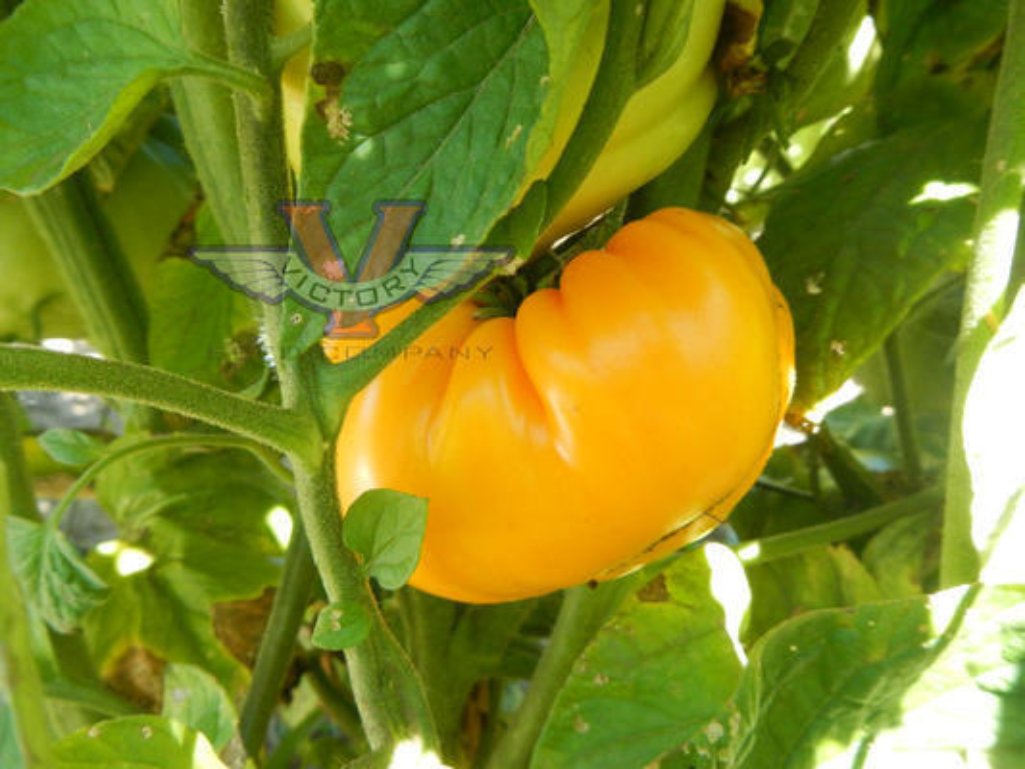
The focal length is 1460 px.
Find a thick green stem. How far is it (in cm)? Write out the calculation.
Position in the image: (381, 648)
Edge pixels: (304, 468), (435, 752)
Span in the image = √((435 - 304)² + (752 - 468)²) = 313 px
Real span ≈ 6.2 cm
Distance from the camera = focal length · real span / span in the image = 1460 · 6.2 / 313 = 28.9 cm
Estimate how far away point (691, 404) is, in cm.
30.8
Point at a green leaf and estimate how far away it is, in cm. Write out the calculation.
Position in the image: (870, 245)
Edge pixels: (793, 410), (950, 122)
Span in the image = √((950 - 793)² + (410 - 122)²) = 328 px
Real span ≈ 8.5 cm
Distance from the camera = focal length · real span / span in the image = 1460 · 8.5 / 328 = 37.8 cm
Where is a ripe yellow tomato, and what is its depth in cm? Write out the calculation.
Position in the image: (579, 414)
Edge pixels: (345, 506), (783, 302)
Span in the image = √((783 - 345)² + (506 - 302)²) = 483 px
Real span ≈ 10.5 cm
Distance from the camera = focal length · real span / span in the image = 1460 · 10.5 / 483 = 31.7 cm
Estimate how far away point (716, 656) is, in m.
0.34
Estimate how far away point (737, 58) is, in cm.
33.9
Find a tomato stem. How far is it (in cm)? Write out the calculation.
Position in the image: (277, 641)
Edge pixels: (249, 752), (300, 518)
Span in the image = √((300 - 249)² + (752 - 518)²) = 239 px
Real span ≈ 6.5 cm
Distance from the camera = focal length · real span / span in the image = 1460 · 6.5 / 239 = 39.7 cm
